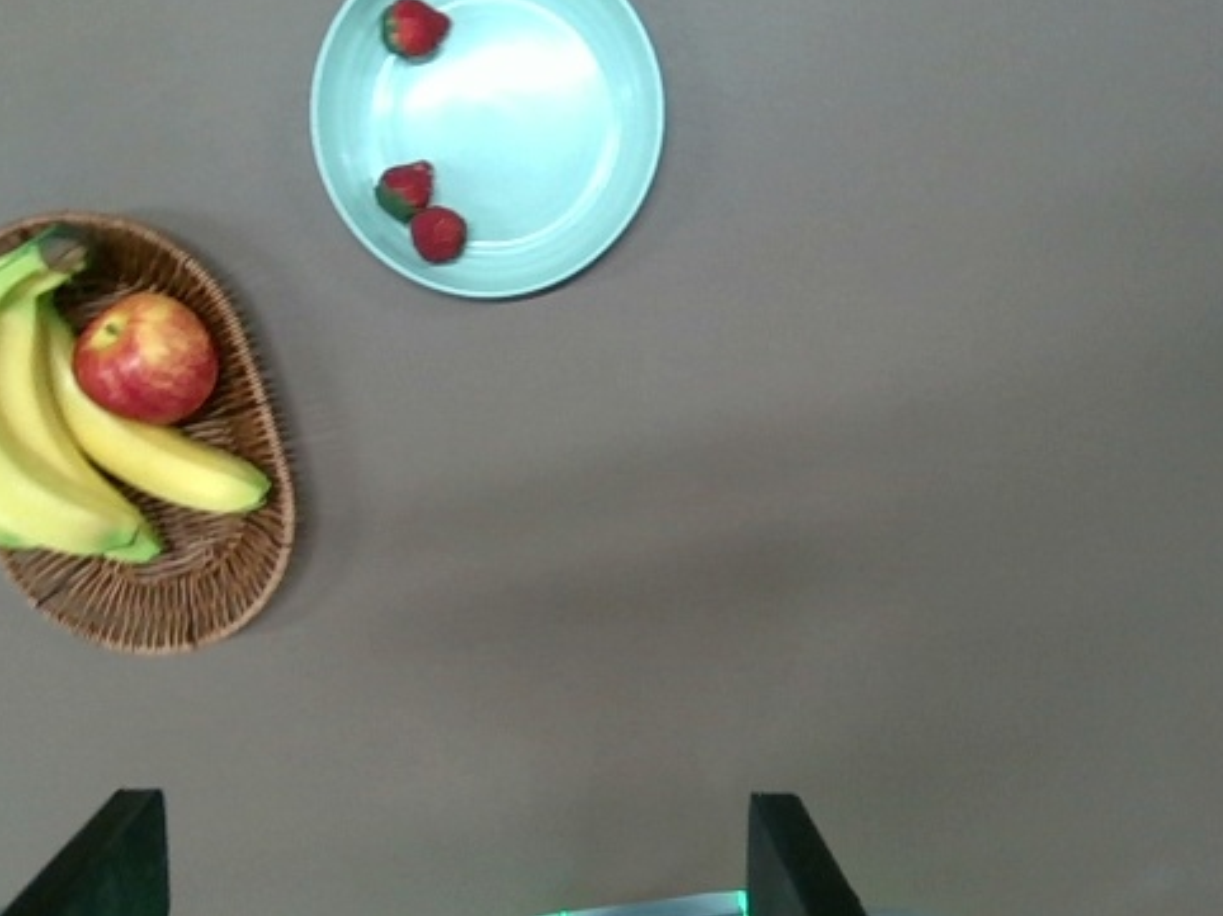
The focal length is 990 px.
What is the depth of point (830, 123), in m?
0.561
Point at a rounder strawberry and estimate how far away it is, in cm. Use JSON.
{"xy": [404, 189], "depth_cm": 55.4}
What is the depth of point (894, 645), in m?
0.632
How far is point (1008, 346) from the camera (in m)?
0.585
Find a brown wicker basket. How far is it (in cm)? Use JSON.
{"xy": [219, 572], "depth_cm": 63.0}
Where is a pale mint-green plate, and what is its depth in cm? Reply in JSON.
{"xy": [534, 115], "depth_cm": 56.4}
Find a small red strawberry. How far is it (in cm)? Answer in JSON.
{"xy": [409, 26], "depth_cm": 53.3}
